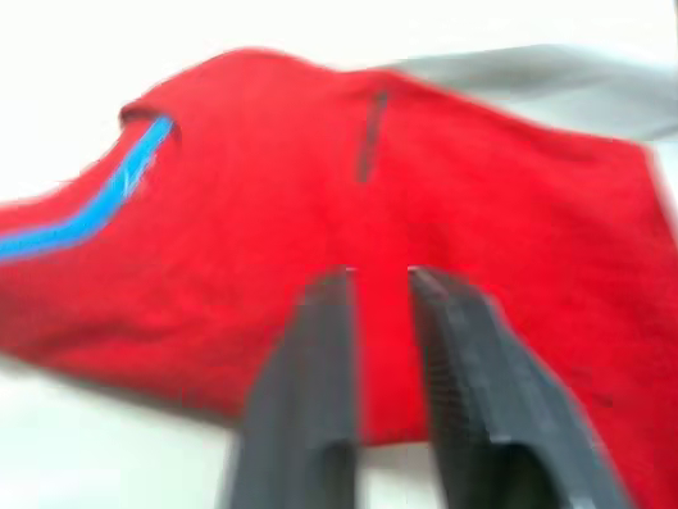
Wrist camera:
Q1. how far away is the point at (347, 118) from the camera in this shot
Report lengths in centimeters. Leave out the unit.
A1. 23.0

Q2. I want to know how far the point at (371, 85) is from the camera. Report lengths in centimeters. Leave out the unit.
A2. 25.4

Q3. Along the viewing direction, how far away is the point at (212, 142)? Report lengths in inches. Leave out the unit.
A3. 8.1

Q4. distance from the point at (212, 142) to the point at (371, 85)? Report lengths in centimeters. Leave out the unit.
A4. 9.2

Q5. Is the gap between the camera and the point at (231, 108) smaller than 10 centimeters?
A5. No

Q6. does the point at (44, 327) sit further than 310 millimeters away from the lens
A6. No

